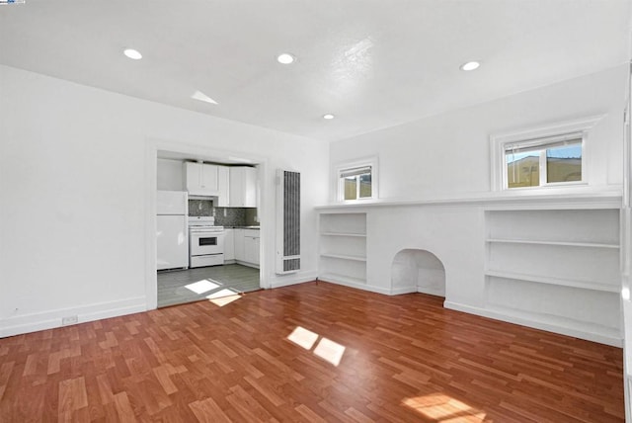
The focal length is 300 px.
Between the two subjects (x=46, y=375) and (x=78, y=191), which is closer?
(x=46, y=375)

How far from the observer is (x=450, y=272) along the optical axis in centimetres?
385

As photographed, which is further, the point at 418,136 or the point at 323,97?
the point at 418,136

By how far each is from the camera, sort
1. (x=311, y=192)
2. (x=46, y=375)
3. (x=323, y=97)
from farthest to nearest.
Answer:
1. (x=311, y=192)
2. (x=323, y=97)
3. (x=46, y=375)

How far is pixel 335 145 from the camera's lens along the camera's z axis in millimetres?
5785

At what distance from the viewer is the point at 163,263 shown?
20.0 ft

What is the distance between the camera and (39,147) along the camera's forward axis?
309 centimetres

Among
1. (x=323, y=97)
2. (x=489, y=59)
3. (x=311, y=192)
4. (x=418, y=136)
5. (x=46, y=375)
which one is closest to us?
(x=46, y=375)

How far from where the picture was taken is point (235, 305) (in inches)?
156

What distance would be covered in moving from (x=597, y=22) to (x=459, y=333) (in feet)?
9.23

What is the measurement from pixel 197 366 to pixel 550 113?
4.26m

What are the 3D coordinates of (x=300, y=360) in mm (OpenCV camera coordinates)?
(-124, 1203, 2453)

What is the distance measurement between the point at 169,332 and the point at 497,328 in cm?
337

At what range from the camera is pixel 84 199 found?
333 centimetres

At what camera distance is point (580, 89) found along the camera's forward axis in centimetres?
312

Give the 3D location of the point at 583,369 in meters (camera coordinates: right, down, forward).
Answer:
(2.03, 1.19, 2.30)

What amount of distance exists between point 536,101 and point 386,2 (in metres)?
2.42

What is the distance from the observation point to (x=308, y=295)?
4578 millimetres

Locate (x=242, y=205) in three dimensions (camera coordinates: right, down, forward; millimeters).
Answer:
(-1762, -154, 7262)

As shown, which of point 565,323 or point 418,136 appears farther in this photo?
point 418,136

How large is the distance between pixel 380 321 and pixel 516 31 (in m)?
2.95

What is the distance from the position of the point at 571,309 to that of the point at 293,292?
3.40m

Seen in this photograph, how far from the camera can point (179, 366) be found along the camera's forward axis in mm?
2344
